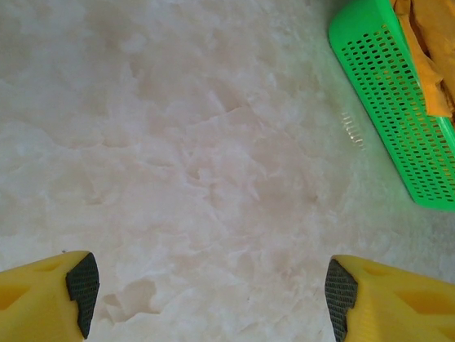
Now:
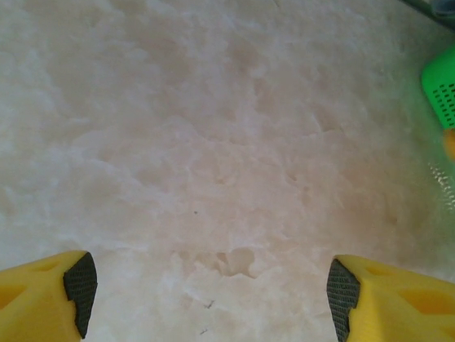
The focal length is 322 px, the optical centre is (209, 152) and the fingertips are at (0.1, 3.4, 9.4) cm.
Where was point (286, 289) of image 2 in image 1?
[201, 313]
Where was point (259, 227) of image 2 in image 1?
[158, 247]
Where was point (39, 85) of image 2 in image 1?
out of view
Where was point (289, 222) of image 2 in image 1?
[196, 231]
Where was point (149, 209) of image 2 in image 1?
out of view
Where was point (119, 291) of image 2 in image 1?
out of view
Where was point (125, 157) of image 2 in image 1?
out of view
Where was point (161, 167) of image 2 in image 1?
[1, 201]
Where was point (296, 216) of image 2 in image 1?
[204, 222]
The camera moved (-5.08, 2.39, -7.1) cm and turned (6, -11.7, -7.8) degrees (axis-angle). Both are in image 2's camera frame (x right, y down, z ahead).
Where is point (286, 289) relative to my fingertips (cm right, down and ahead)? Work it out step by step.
In image 1: (201, 313)
Lens distortion: small
Without the rotation = (201, 313) rotated by (-6, 11.7, 7.8) degrees = (243, 361)
Disparity in y = 361 - 289 = 72 px
Pixels from centre = 361 - 152 = 209 px
Depth = (focal length * move down - pixels from centre * move ahead) / disparity = (322 * 2.39 - 209 * (-7.1)) / 72 = (769.58 - (-1483.9)) / 72 = 2253.48 / 72 = 31.3 cm
Right of the camera: about 7.6 cm
Down from the camera: about 13.4 cm
From the fingertips = (right, down, depth) - fingertips = (7.6, 13.4, 31.3) - (0.1, 3.4, 9.4) = (7.5, 10.0, 21.9) cm
Would closing now pinch that exact spot? no
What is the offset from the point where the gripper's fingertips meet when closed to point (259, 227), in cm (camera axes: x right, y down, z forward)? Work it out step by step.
In image 1: (158, 247)
Lens distortion: small
Without the rotation = (158, 247) rotated by (-6, 11.7, 7.8) degrees = (208, 280)
Disparity in y = 280 - 227 = 53 px
Pixels from centre = 280 - 152 = 128 px
Depth = (focal length * move down - pixels from centre * move ahead) / disparity = (322 * 2.39 - 128 * (-7.1)) / 53 = (769.58 - (-908.8)) / 53 = 1678.38 / 53 = 31.7 cm
Right of the camera = (x - centre x) * depth / focal length = (259 - 209) * 31.7 / 322 = 4.9 cm
Down from the camera = (y - centre y) * depth / focal length = (227 - 152) * 31.7 / 322 = 7.4 cm
From the fingertips = (right, down, depth) - fingertips = (4.9, 7.4, 31.7) - (0.1, 3.4, 9.4) = (4.8, 4.0, 22.3) cm
Would closing now pinch that exact spot? no
